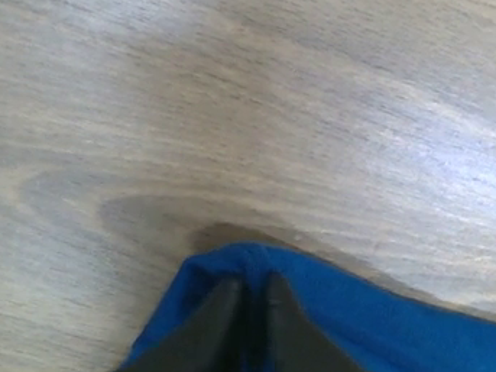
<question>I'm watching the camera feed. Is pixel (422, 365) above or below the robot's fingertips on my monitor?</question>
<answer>Below.</answer>
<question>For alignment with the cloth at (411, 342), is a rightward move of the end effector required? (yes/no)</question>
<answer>Yes.</answer>
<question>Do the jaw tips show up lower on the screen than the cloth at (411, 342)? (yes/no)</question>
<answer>No.</answer>
